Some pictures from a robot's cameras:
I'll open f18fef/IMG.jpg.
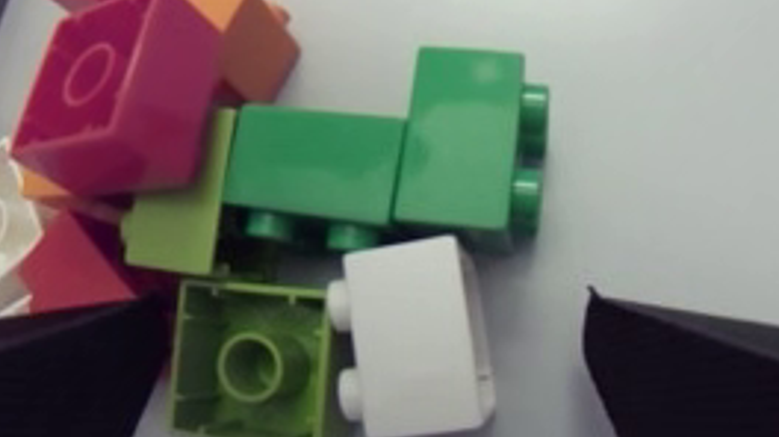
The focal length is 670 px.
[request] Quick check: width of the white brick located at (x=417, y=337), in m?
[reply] 0.021m
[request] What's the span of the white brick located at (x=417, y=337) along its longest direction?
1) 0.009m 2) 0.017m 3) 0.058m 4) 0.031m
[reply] 4) 0.031m
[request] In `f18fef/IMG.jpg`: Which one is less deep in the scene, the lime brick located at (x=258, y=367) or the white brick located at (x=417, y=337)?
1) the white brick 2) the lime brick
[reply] 1) the white brick
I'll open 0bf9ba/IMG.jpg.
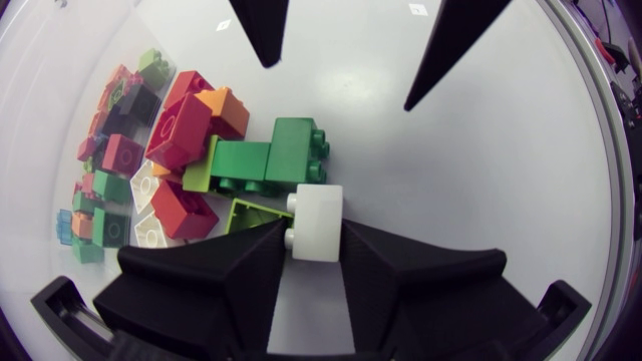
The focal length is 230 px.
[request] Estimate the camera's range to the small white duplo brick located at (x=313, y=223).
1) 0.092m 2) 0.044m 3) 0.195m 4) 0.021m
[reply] 1) 0.092m
